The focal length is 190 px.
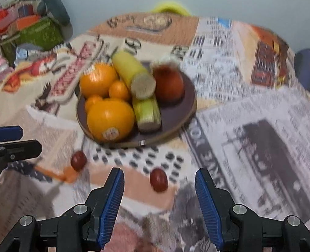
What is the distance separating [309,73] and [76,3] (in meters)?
1.85

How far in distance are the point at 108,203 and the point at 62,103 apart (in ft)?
0.94

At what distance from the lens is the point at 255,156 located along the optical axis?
0.23 meters

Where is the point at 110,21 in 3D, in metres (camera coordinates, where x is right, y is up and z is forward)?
(-0.150, 0.353, 0.557)

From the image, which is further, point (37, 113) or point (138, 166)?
point (37, 113)

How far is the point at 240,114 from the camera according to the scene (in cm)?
27.2

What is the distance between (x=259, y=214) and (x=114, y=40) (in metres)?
0.53

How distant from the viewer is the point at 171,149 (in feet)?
0.80

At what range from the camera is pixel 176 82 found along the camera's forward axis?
10.64 inches

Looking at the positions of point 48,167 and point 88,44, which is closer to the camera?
point 48,167

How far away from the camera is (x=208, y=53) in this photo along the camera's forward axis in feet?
1.42

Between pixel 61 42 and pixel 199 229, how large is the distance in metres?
1.82

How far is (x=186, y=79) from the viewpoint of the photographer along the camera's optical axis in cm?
30.3

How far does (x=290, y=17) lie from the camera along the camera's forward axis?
0.91 metres

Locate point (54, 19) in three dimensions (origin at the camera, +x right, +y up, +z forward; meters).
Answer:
(-0.841, 0.898, 1.237)

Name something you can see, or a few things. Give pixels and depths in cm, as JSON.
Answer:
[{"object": "dark round plate", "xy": [188, 106], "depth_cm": 26.9}, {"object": "pomegranate", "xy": [168, 83], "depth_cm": 26.7}]

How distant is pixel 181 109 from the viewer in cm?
27.3

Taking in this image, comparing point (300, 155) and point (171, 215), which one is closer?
point (171, 215)
